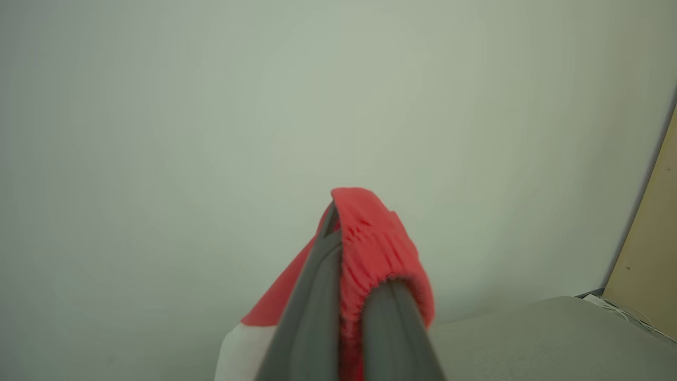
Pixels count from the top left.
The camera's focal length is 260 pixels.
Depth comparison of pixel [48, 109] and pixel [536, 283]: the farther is pixel [536, 283].
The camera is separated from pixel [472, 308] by 79.8cm.
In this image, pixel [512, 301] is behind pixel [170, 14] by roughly 43.8cm.
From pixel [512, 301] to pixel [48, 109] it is 122.9cm.
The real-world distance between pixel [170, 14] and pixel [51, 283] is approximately 56.2cm.
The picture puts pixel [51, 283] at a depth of 49.1cm.
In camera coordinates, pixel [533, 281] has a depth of 81.3cm.
